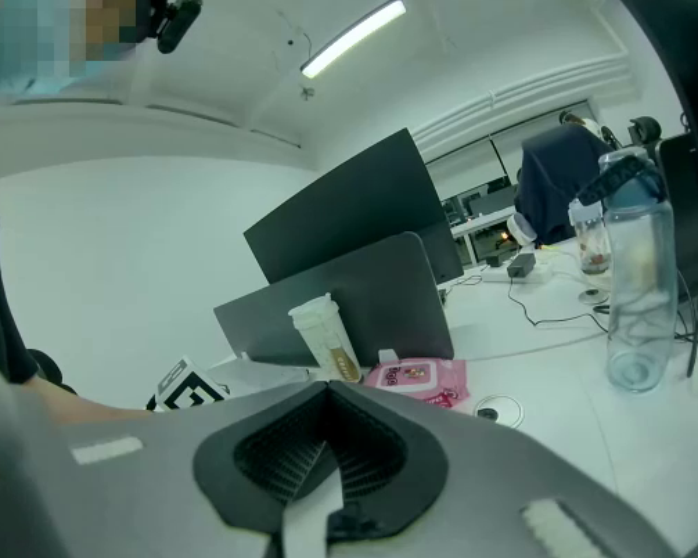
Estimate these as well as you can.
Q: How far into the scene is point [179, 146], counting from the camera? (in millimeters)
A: 1553 mm.
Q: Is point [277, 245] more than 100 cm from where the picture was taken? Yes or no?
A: No.
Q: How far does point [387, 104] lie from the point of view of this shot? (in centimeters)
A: 242.6 cm.
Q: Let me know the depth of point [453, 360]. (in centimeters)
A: 32.9 cm.
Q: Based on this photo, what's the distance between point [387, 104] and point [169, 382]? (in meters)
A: 3.496 m.
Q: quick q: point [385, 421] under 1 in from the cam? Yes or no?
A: No.
